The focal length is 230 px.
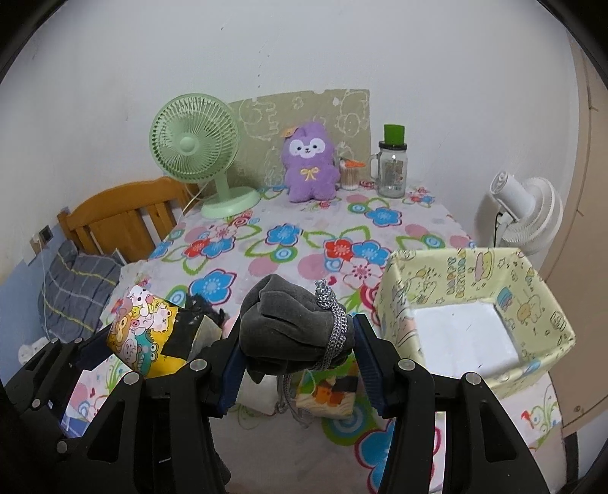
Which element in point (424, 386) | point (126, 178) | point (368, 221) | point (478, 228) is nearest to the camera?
point (424, 386)

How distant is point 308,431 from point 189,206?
71.2 centimetres

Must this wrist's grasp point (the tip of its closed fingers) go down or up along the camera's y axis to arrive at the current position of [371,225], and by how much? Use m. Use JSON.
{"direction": "up", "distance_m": 0.107}

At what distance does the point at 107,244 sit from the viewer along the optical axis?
0.81 m

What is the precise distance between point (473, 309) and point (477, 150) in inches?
24.74

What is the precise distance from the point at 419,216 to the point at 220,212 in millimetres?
480

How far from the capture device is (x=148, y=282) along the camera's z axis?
388mm

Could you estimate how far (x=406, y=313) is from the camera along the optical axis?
16.8 cm

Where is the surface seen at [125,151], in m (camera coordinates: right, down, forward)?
(-0.640, -0.396, 0.600)

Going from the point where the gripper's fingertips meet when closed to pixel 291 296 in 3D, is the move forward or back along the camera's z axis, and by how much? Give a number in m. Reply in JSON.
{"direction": "back", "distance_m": 0.032}

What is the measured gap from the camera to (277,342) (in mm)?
93

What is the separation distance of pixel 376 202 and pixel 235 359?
0.53 meters

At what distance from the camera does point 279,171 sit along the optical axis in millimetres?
671

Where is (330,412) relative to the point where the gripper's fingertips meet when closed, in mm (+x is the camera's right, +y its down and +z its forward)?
(24, 101, 50)

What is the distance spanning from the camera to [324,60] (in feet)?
1.49

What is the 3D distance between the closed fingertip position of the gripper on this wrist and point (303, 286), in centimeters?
21.5

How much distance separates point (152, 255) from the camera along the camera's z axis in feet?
1.53

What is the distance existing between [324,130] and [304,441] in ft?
2.17

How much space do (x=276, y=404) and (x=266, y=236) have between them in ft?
1.07

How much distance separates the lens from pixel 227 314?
0.32 meters

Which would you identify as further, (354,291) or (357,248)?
(357,248)

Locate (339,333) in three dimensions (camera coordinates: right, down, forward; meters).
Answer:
(0.016, 0.032, 0.099)

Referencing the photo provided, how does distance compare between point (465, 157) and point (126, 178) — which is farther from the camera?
point (126, 178)

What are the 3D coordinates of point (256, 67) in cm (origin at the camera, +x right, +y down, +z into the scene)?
(-12.4, -52.8, 47.1)

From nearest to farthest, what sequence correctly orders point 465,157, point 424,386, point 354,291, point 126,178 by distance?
point 424,386 → point 354,291 → point 465,157 → point 126,178

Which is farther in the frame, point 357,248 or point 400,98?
point 400,98

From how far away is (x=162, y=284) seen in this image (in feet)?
1.25
